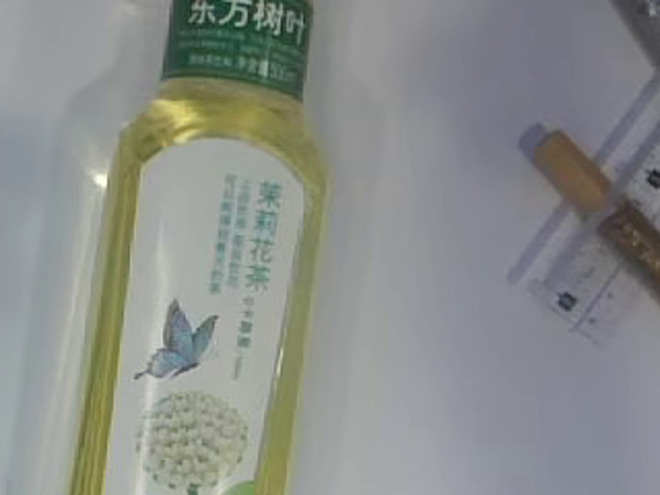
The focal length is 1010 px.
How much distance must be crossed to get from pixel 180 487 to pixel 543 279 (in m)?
0.15

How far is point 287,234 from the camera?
0.27 metres

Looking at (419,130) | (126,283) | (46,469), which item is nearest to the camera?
(126,283)

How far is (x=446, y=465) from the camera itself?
336 millimetres

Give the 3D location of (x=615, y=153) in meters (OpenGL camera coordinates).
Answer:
(0.095, 0.031, -0.351)

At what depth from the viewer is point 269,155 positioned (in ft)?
0.87

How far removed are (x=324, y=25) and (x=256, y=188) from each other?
0.09m

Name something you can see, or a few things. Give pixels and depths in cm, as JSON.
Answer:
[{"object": "bottle", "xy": [211, 293], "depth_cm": 25.9}]

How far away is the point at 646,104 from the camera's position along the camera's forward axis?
35.5 centimetres

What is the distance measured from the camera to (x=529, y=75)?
348 millimetres

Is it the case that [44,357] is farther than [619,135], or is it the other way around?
[619,135]

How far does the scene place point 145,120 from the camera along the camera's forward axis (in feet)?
0.90

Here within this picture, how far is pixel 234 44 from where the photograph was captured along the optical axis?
0.28 meters

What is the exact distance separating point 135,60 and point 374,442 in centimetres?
14.4

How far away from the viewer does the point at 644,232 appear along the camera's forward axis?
34.0cm

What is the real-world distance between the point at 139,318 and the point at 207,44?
77mm

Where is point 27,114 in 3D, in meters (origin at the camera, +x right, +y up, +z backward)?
(-0.093, 0.041, -0.312)

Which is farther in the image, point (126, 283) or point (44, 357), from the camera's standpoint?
point (44, 357)
